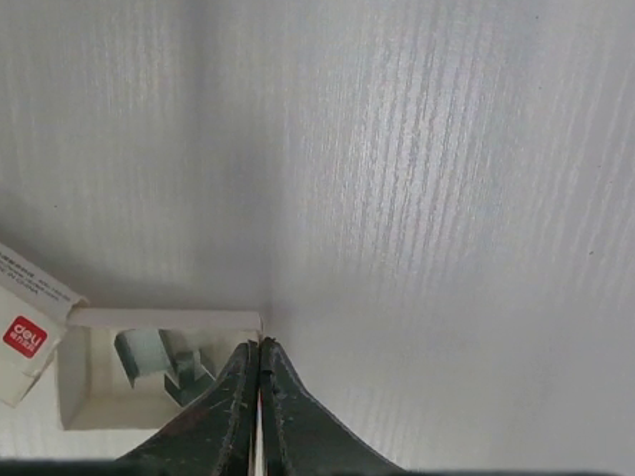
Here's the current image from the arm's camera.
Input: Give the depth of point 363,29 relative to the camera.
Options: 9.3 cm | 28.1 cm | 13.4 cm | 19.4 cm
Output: 13.4 cm
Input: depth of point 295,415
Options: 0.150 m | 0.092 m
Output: 0.092 m
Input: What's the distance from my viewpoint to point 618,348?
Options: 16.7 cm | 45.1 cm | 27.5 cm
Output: 16.7 cm
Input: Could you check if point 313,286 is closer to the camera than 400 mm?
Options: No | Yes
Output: Yes
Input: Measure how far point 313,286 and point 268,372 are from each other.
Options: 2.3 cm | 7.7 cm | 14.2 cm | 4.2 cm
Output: 4.2 cm
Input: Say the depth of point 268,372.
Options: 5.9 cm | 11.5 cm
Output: 11.5 cm
